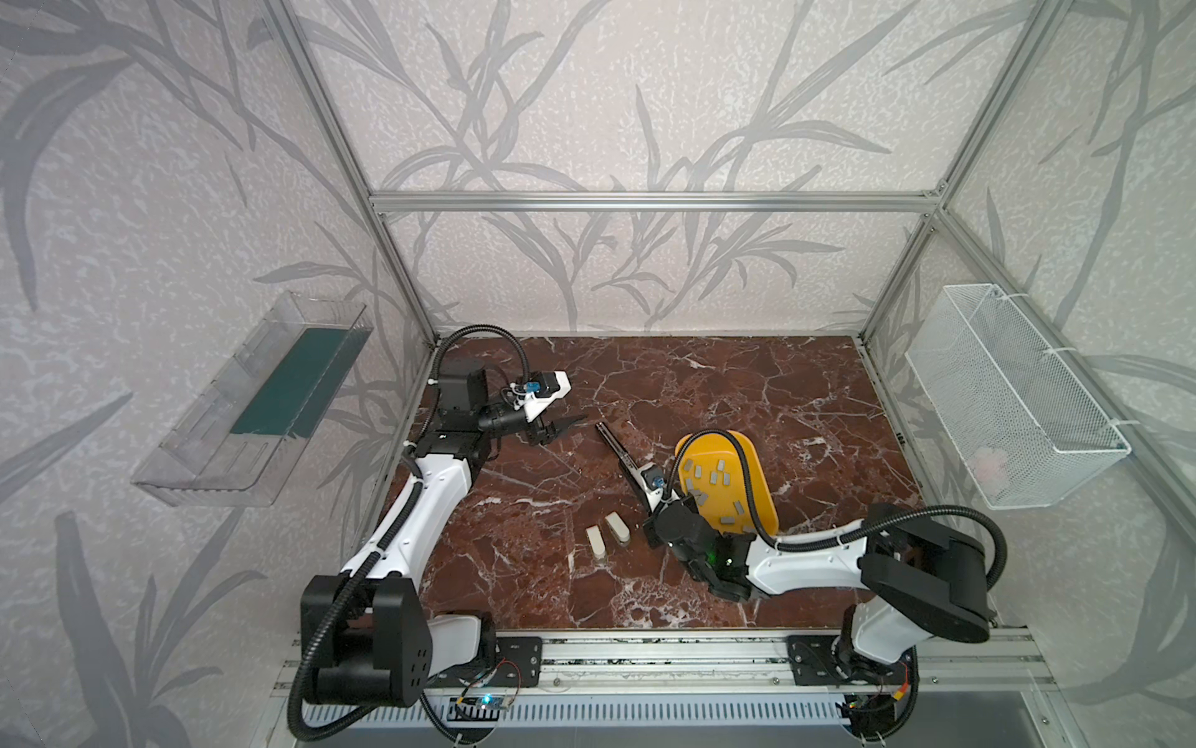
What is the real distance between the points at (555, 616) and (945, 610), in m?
0.60
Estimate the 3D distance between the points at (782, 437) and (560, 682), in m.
0.65
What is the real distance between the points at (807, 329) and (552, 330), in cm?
71.6
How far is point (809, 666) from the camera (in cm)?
74.7
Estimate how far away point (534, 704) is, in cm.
72.2
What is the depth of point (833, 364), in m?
1.19
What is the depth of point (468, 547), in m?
0.88
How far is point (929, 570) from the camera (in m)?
0.47
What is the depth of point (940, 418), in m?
0.83
